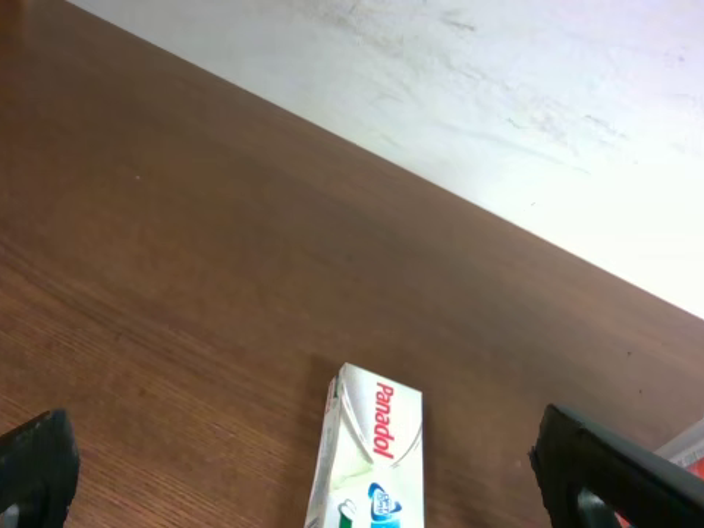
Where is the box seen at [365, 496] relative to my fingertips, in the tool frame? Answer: right by 0.026 m, down by 0.123 m and forward by 0.081 m
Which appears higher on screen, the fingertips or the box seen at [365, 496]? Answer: the fingertips
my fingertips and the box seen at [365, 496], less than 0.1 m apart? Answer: no
